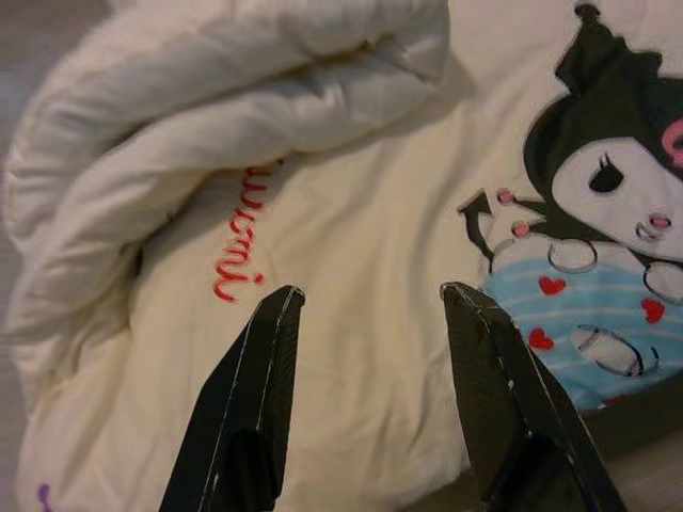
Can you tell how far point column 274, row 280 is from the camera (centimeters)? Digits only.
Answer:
29.2
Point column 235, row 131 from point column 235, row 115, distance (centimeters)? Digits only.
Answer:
1.0
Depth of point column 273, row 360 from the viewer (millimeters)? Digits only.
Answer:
80
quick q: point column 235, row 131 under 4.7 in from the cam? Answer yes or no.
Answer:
No
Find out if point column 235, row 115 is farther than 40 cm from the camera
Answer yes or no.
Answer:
No
